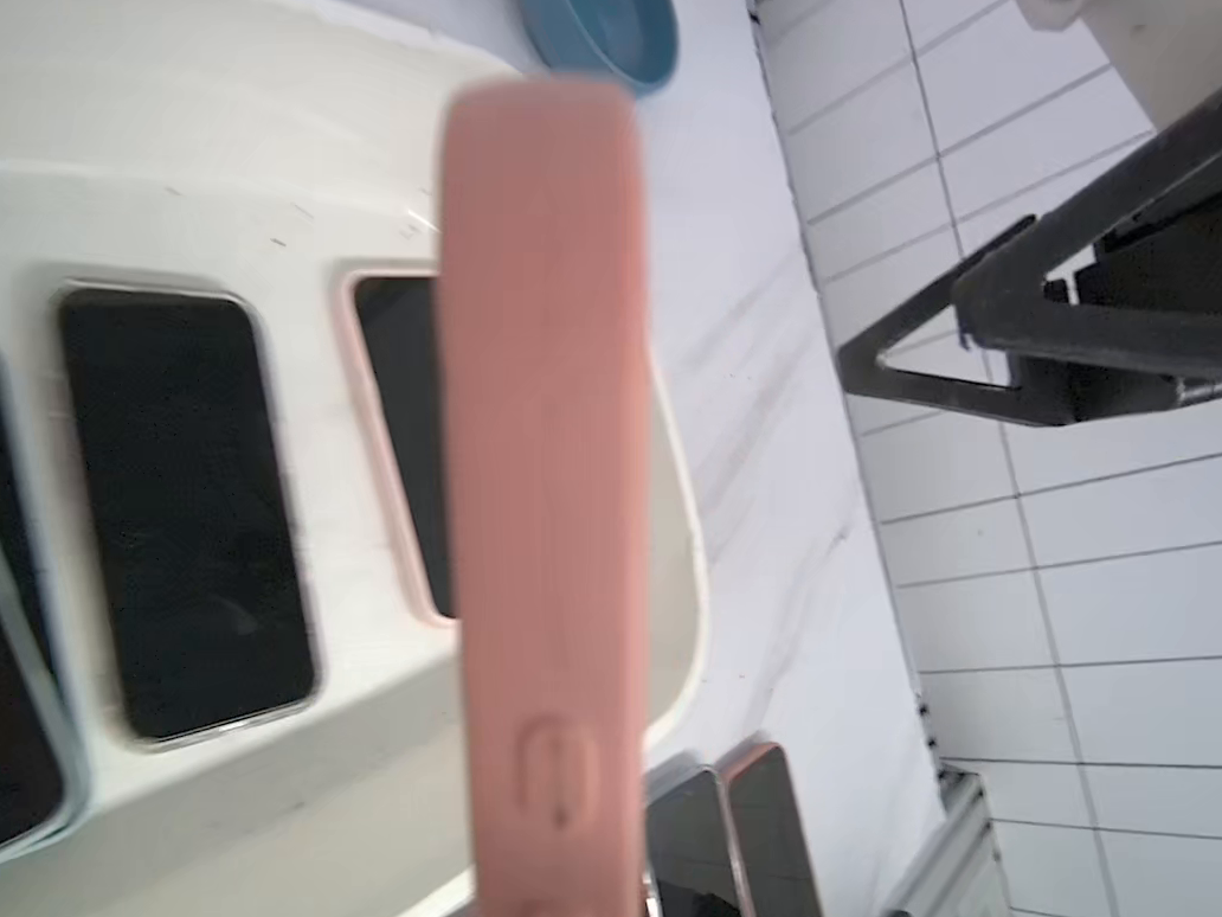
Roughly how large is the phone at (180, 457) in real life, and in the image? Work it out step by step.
True size ≈ 14.6 cm
Endpoints: (152, 291), (225, 725)
Size in the image = √((225 − 152)² + (725 − 291)²) = 440 px
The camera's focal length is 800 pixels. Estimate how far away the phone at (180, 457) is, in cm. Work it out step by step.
Distance from the camera = focal length × true size ÷ size in the image = 800 × 14.6 ÷ 440 = 26.5 cm
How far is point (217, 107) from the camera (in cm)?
28.5
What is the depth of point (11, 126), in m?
0.26
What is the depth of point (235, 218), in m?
0.32
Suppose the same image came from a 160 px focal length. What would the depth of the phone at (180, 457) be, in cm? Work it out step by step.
Distance from the camera = focal length × true size ÷ size in the image = 160 × 14.6 ÷ 440 = 5.3 cm
